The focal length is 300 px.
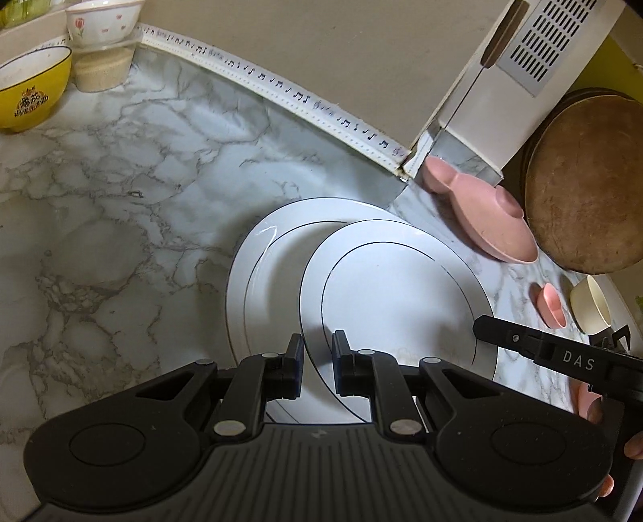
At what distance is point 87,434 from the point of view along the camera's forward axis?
0.045 metres

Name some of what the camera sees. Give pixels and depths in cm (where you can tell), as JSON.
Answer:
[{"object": "grey-veined marble counter", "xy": [121, 201], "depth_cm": 20.1}, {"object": "thin black ring", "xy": [394, 297]}]

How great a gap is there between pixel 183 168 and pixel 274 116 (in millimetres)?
106

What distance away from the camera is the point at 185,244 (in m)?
0.204

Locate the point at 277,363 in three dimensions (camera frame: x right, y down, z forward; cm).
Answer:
(-1.4, 3.4, 10.1)

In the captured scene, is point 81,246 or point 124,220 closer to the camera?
point 81,246

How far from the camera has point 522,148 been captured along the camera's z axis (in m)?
0.387

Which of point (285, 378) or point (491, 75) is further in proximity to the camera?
point (491, 75)

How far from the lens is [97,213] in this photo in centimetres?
18.6

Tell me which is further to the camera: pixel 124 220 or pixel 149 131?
pixel 149 131

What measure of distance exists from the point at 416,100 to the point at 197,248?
217 mm

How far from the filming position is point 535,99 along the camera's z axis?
0.315 m

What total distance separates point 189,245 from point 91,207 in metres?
0.094

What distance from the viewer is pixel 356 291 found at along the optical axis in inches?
7.48

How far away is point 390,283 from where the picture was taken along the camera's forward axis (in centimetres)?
20.3

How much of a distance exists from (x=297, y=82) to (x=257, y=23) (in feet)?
0.268

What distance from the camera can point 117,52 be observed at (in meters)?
0.237

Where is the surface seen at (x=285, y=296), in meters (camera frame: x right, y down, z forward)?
(-0.020, 0.018, 0.183)
